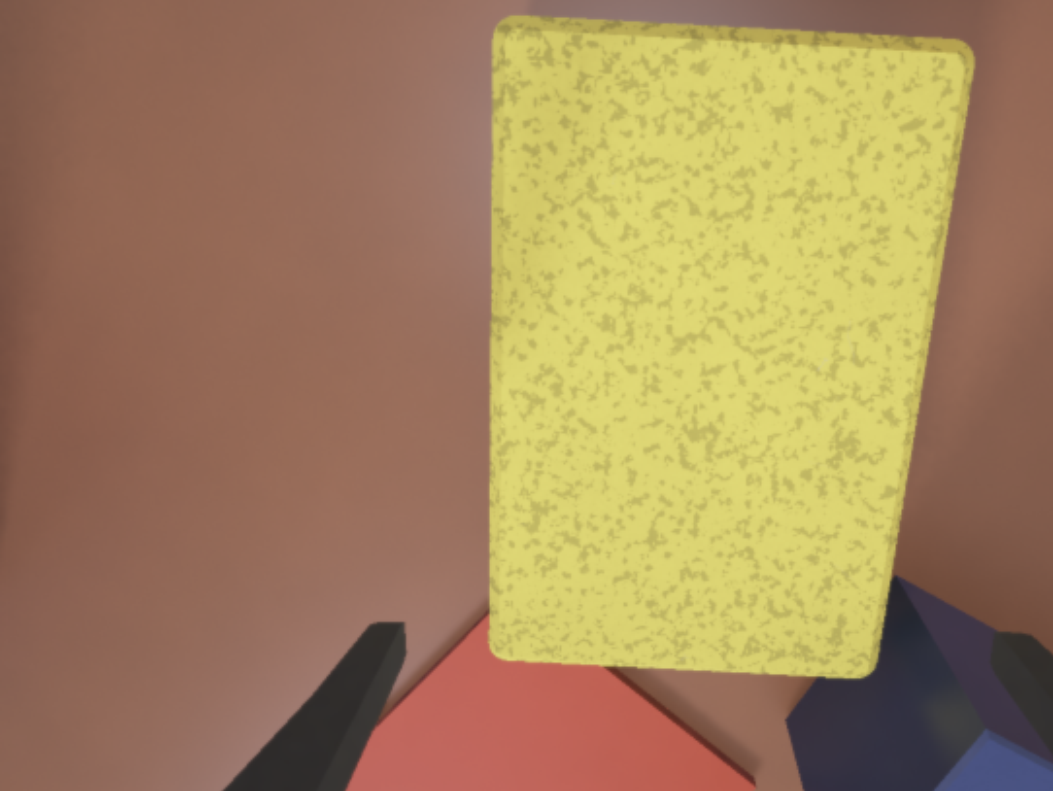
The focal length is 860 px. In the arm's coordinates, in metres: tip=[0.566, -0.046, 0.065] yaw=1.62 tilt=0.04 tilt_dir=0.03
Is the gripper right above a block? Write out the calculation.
Block: at (954, 755)
Going straight down, the gripper lands at: (687, 558)
Error right in the picture ≈ 0.039 m
Error up in the picture ≈ -0.022 m
Picture right, in the arm's axes = (cos(yaw), sin(yaw)) = (cos(1.62), sin(1.62)) = (-0.049, 0.999)
Picture up, in the arm's axes = (-sin(yaw), cos(yaw)) = (-0.999, -0.049)
Move = error right × picture right + error up × picture up = 0.039 × (-0.049, 0.999) + (-0.022) × (-0.999, -0.049) = (0.020, 0.040) m
Goal = tip + move = (0.566, -0.046) + (0.020, 0.040) = (0.586, -0.006) m
Length of the move = √(0.020² + 0.040²) = 0.045 m
Lined up (within 0.02 m)? 0.045 ≥ 0.02, so no
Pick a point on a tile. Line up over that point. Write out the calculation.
Tile: at (535, 768)
Going straight down, the gripper lands at: (687, 558)
Error right in the picture ≈ -0.029 m
Error up in the picture ≈ -0.062 m
Picture right, in the arm's axes = (cos(yaw), sin(yaw)) = (cos(1.62), sin(1.62)) = (-0.049, 0.999)
Picture up, in the arm's axes = (-sin(yaw), cos(yaw)) = (-0.999, -0.049)
Move = error right × picture right + error up × picture up = -0.029 × (-0.049, 0.999) + (-0.062) × (-0.999, -0.049) = (0.063, -0.026) m
Goal = tip + move = (0.566, -0.046) + (0.063, -0.026) = (0.629, -0.072) m
Length of the move = √(0.063² + (-0.026)²) = 0.068 m
Lined up already (within 0.02 m)? 0.068 ≥ 0.02, so no
